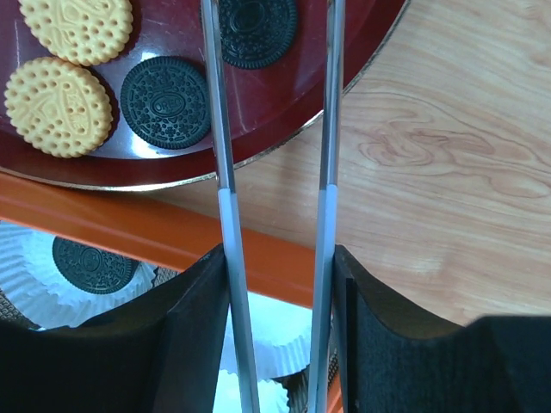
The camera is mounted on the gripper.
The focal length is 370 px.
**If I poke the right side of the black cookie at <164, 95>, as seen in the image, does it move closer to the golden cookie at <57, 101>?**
yes

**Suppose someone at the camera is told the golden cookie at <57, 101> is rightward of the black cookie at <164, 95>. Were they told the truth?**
no

